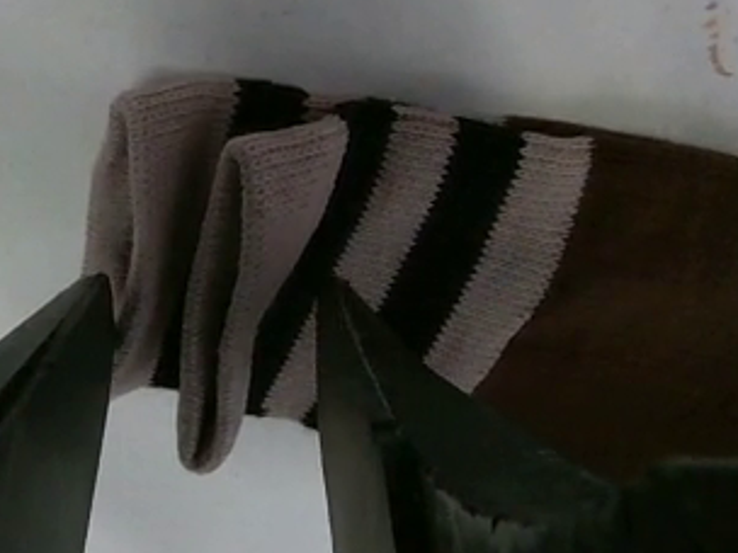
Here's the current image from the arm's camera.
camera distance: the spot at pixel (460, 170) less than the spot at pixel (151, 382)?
yes
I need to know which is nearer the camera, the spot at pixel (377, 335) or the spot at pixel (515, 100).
spot at pixel (377, 335)
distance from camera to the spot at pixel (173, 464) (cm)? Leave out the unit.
19.7
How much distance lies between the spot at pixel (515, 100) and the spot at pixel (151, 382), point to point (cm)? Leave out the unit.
7.9
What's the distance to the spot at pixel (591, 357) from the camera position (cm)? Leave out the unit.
16.7
